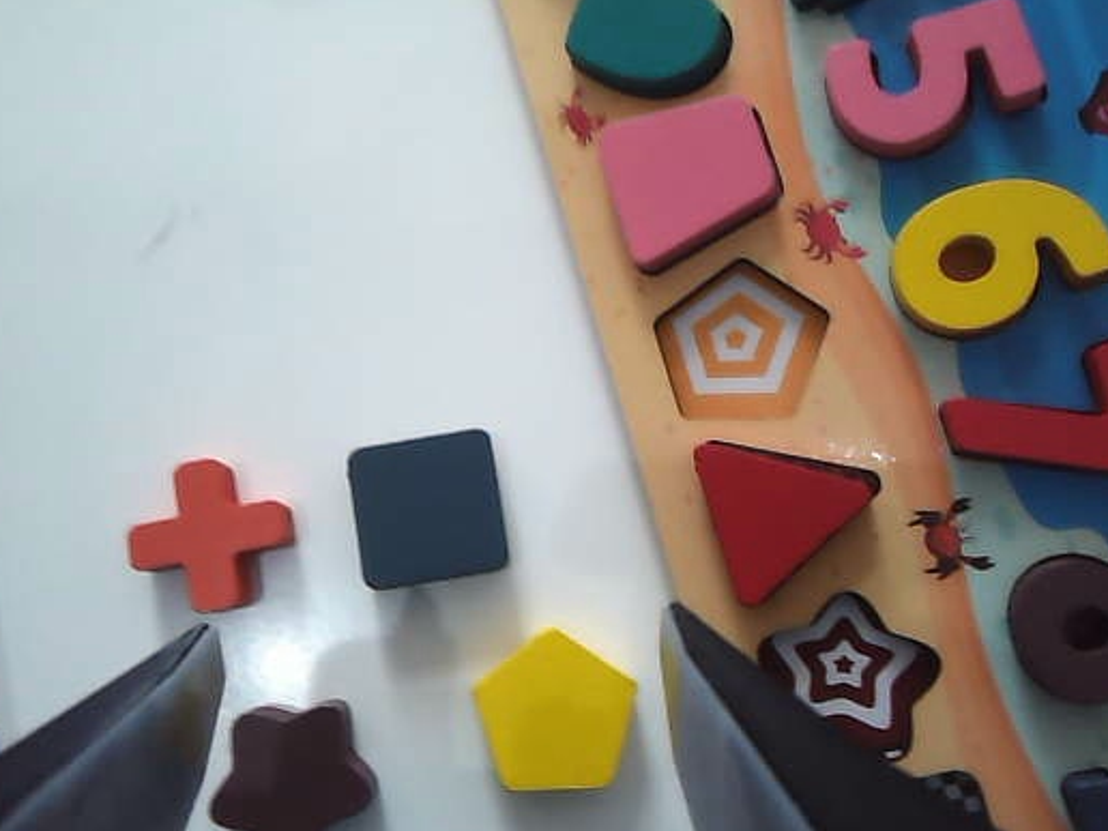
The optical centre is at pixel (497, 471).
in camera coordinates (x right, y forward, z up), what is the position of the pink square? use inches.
(1.6, 8.3, 2.6)

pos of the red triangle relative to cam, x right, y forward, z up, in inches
(2.3, 8.0, -0.3)

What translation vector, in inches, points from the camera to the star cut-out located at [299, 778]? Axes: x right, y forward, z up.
(-1.6, 8.1, -2.5)

